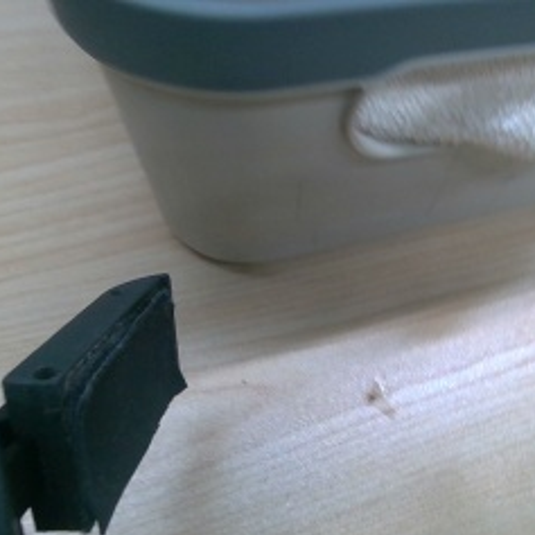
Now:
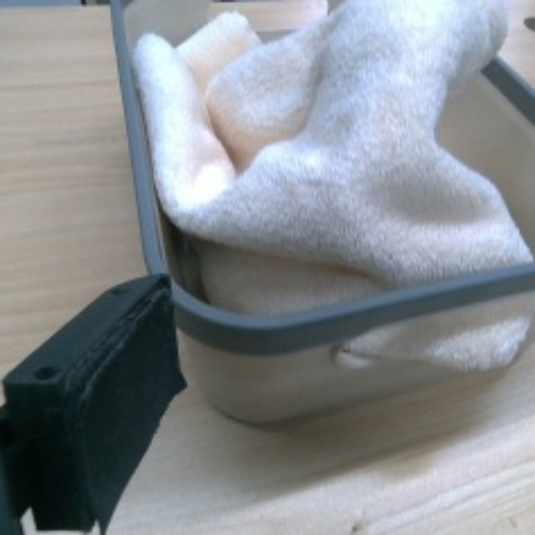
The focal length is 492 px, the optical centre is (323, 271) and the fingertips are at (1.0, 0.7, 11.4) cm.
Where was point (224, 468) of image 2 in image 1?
[194, 320]
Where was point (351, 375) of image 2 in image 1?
[370, 180]
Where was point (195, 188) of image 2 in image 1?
out of view
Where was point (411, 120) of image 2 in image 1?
out of view
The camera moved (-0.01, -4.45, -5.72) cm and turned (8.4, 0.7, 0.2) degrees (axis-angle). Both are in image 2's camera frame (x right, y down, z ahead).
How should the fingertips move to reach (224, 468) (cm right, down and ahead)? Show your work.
In image 1: (194, 320)
Lens distortion: small
Corrected for the turn = (194, 320) rotated by (-8.4, -0.7, -0.2) degrees = (184, 395)
Disparity in y = 395 − 468 = -73 px
Pixels from centre = 395 − 271 = 124 px
Depth = (focal length × move down − pixels from centre × move ahead) ÷ disparity = (492 × (-4.45) − 124 × (-5.72)) ÷ (-73) = (-2189.4 − (-709.28)) ÷ (-73) = -1480.12 ÷ (-73) = 20.3 cm
Right of the camera = (x − centre x) × depth ÷ focal length = (224 − 323) × 20.3 ÷ 492 = -4.1 cm
Down from the camera = (y − centre y) × depth ÷ focal length = (468 − 271) × 20.3 ÷ 492 = 8.1 cm
From the fingertips = (right, down, depth) − fingertips = (-4.1, 8.1, 20.3) − (1.0, 0.7, 11.4) = (-5.1, 7.4, 8.9) cm
Between the fingers? no
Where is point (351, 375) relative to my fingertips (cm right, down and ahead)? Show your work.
In image 1: (370, 180)
Lens distortion: small
Corrected for the turn = (370, 180) rotated by (-8.4, -0.7, -0.2) degrees = (363, 253)
Disparity in y = 253 − 375 = -122 px
Pixels from centre = 253 − 271 = -18 px
Depth = (focal length × move down − pixels from centre × move ahead) ÷ disparity = (492 × (-4.45) − (-18) × (-5.72)) ÷ (-122) = (-2189.4 − 102.96) ÷ (-122) = -2292.36 ÷ (-122) = 18.8 cm
Right of the camera = (x − centre x) × depth ÷ focal length = (351 − 323) × 18.8 ÷ 492 = 1.1 cm
Down from the camera = (y − centre y) × depth ÷ focal length = (375 − 271) × 18.8 ÷ 492 = 4.0 cm
From the fingertips = (right, down, depth) − fingertips = (1.1, 4.0, 18.8) − (1.0, 0.7, 11.4) = (0.1, 3.3, 7.4) cm
Between the fingers? no
